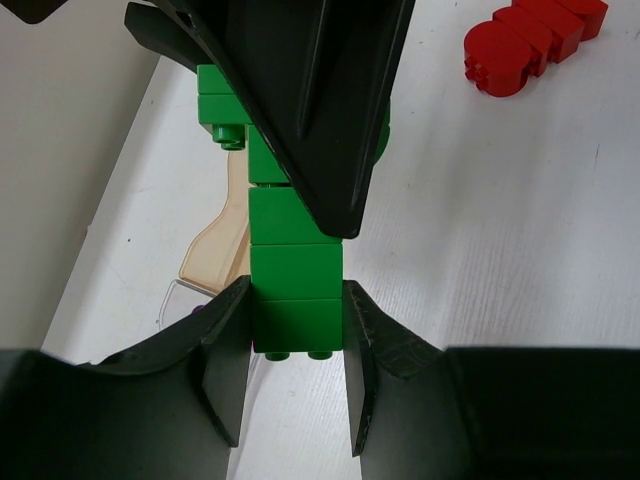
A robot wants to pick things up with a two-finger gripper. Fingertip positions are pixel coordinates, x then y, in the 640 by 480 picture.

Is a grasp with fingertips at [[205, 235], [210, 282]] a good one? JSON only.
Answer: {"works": false, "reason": "finger_hits_object"}

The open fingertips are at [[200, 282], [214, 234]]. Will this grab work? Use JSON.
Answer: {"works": false, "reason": "too_narrow"}

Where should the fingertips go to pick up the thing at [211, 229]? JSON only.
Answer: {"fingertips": [[181, 295], [240, 281]]}

